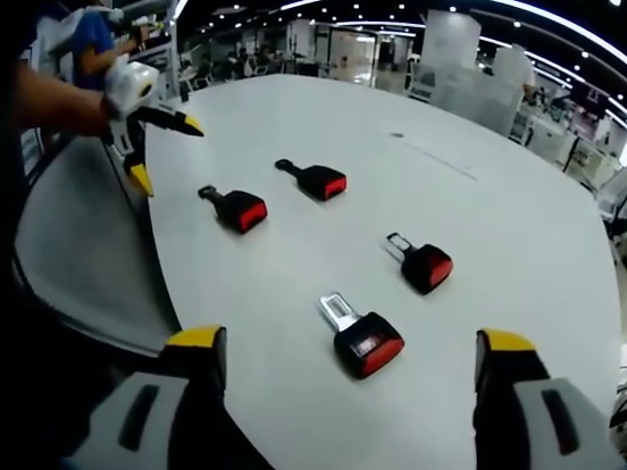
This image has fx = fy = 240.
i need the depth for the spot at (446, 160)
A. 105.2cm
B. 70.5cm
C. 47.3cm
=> C
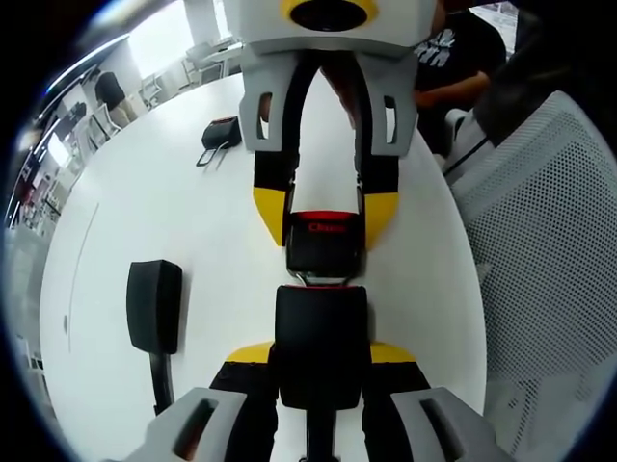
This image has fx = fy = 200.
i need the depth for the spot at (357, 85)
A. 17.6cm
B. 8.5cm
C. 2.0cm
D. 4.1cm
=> B
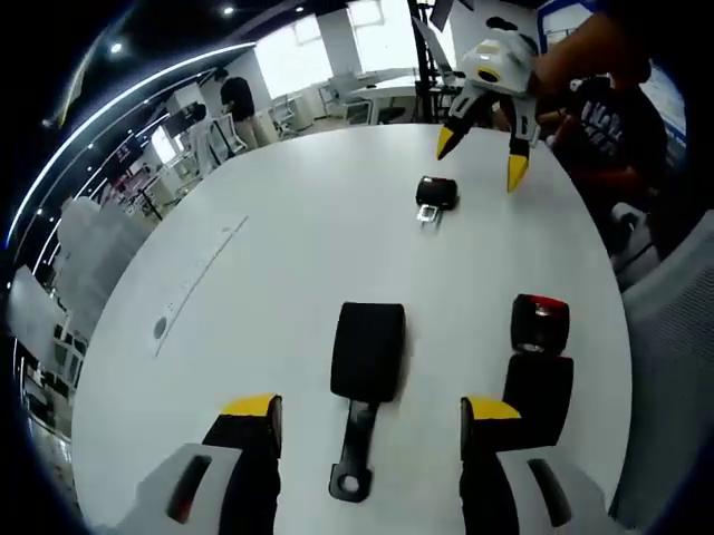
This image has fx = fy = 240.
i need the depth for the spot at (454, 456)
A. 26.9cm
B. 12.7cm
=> B
